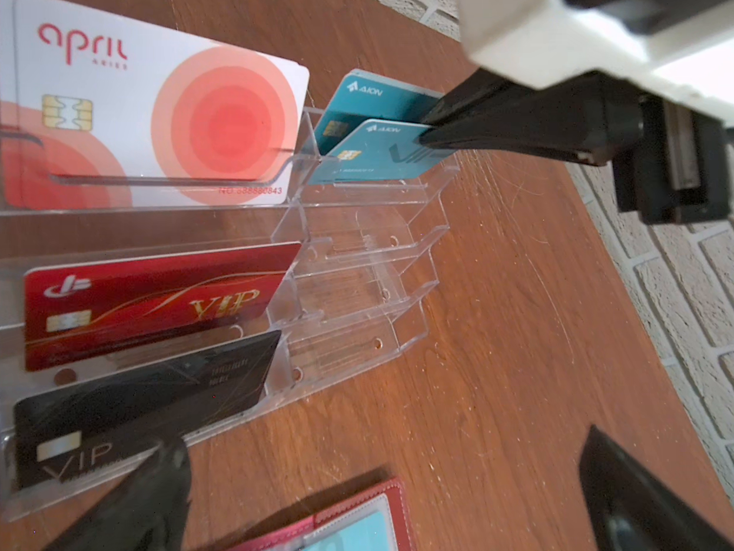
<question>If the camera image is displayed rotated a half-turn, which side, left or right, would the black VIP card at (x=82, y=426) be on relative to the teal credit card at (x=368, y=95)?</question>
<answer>Right</answer>
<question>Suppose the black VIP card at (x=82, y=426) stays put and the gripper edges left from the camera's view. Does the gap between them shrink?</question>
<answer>Yes</answer>
